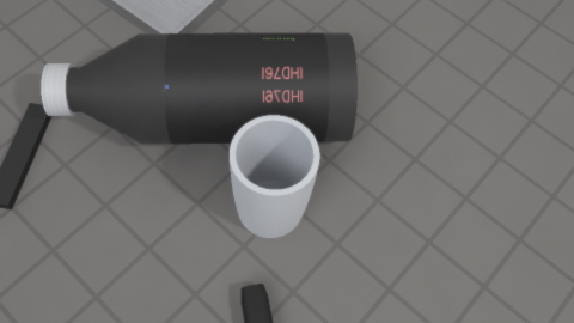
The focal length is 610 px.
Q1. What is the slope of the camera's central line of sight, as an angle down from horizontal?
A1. 63°.

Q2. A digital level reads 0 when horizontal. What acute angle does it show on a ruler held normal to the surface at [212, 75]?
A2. 69°.

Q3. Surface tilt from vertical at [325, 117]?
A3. 25°.

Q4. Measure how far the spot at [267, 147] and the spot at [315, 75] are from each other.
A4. 0.05 m.

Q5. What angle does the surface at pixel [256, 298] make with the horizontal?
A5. 3°.

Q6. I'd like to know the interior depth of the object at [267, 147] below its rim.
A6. 0.06 m.

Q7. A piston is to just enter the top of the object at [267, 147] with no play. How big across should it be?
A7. 0.04 m.

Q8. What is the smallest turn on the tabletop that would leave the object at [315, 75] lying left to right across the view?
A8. 2°.

